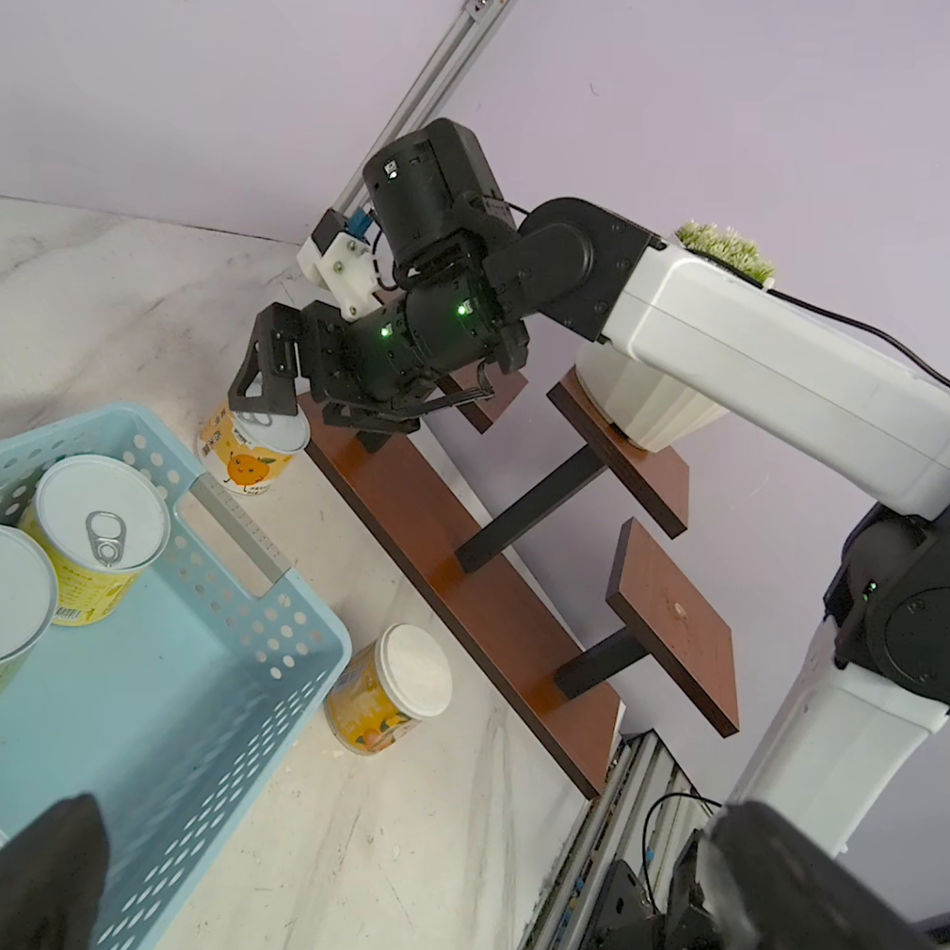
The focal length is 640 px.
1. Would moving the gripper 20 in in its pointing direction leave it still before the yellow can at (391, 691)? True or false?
False.
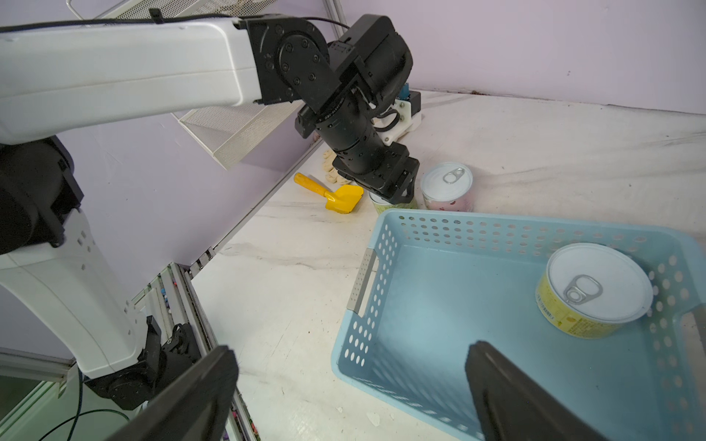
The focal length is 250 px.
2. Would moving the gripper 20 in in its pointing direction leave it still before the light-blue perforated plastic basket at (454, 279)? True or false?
False.
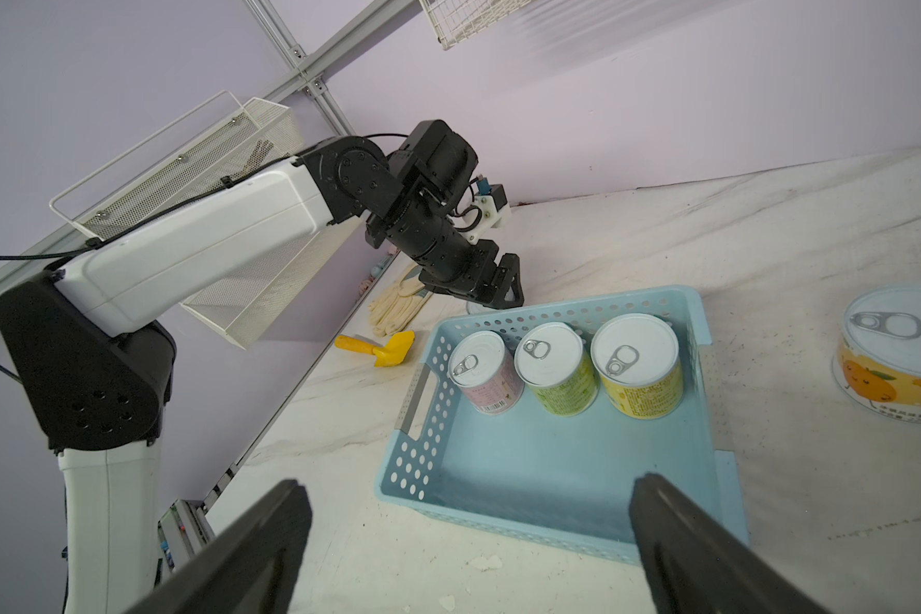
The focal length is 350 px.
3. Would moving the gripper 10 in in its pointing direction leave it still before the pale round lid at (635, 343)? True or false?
False.
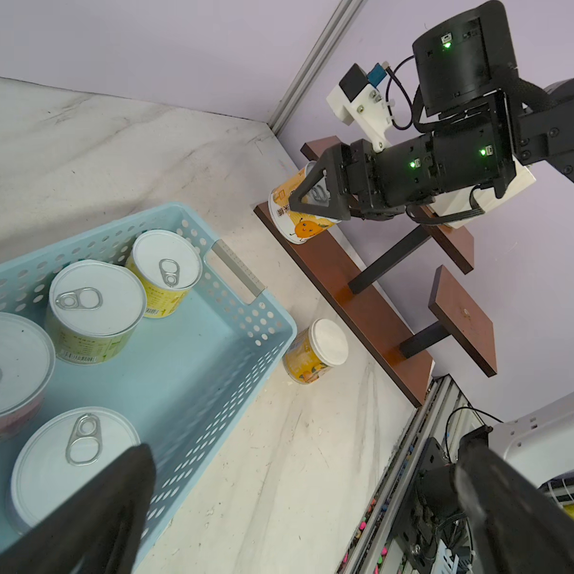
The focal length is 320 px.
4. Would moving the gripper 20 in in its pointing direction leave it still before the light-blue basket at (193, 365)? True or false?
False.
